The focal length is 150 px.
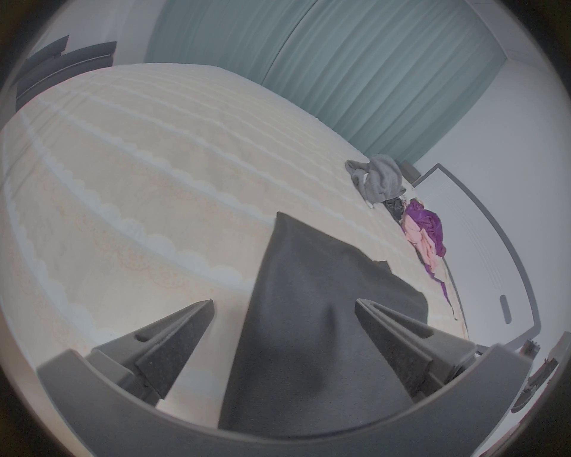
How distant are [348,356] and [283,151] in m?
0.338

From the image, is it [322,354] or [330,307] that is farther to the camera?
[330,307]

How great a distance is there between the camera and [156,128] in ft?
0.511

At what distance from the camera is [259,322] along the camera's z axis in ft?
0.318

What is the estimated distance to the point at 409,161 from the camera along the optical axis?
4.348 feet

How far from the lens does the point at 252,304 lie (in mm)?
104

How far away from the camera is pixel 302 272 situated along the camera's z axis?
13.7cm

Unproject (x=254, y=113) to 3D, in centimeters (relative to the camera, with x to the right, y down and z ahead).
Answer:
(-8.4, -31.4, 35.8)

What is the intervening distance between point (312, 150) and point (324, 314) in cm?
40.6

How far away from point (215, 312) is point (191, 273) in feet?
0.109

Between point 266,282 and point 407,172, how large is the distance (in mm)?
1739

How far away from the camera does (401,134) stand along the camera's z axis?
1.154 metres

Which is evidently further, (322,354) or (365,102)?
(365,102)

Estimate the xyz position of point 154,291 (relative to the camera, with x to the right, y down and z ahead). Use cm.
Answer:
(-8.7, 4.2, 8.0)

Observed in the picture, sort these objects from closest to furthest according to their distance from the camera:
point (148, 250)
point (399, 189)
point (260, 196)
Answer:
point (148, 250) → point (260, 196) → point (399, 189)

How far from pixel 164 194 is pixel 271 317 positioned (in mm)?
142

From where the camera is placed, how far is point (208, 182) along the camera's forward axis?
0.156 m

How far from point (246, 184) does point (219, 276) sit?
4.68 inches

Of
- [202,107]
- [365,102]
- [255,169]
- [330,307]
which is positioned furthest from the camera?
[365,102]

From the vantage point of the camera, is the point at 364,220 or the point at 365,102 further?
the point at 365,102

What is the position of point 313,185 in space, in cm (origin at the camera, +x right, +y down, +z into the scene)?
(5.3, -8.0, 27.6)

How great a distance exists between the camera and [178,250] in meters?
0.104

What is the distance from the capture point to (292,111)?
0.651 meters
